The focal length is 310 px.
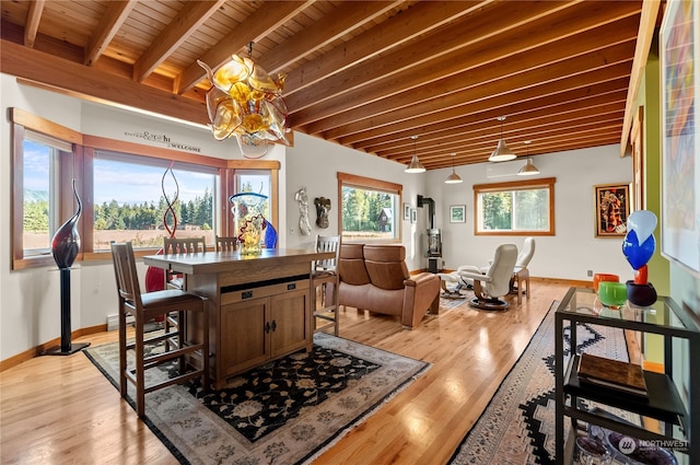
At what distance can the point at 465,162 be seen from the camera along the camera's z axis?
24.7 ft

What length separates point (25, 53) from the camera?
2.64 m

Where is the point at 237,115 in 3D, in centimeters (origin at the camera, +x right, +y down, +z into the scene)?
(-89, -93, 244)

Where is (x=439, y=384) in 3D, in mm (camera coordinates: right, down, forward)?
(649, 1107, 2236)

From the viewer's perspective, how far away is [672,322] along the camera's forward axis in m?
1.23

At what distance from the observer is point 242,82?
230 cm

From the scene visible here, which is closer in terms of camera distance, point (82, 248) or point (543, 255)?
point (82, 248)

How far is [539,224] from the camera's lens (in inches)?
270

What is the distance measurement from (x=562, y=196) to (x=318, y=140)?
523cm

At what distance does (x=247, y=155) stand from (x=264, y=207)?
1874 millimetres

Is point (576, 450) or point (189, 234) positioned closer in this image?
point (576, 450)

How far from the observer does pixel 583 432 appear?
158cm

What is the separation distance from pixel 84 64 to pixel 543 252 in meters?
8.00

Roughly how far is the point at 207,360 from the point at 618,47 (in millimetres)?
4517

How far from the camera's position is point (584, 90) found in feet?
12.3

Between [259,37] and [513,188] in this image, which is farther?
[513,188]

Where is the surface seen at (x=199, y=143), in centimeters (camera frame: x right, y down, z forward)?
(-209, -123, 427)

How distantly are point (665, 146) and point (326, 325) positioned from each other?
2.95m

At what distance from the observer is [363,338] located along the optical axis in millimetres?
3184

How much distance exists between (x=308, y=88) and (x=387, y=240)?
401 cm

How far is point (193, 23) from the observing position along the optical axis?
238cm

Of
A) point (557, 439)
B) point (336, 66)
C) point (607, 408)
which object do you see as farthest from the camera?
point (336, 66)

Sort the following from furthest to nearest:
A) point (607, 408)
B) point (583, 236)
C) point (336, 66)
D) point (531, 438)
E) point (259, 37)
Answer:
point (583, 236), point (336, 66), point (259, 37), point (607, 408), point (531, 438)
